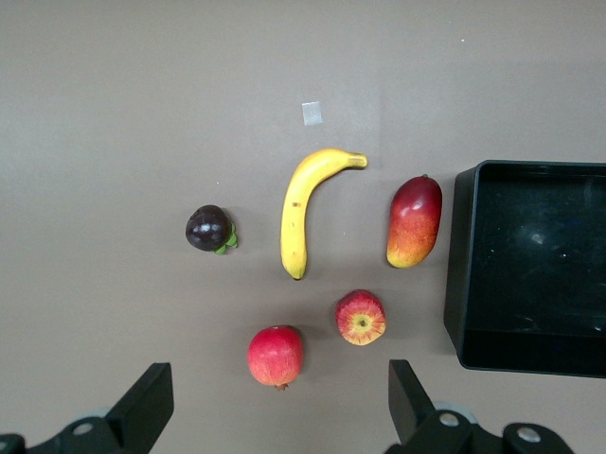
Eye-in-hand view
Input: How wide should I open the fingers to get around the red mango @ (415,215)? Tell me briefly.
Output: About 5.8 cm.
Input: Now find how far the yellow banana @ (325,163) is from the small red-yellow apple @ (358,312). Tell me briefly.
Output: 19.6 cm
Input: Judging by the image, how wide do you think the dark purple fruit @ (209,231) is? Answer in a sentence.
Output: I'd say 6.1 cm.
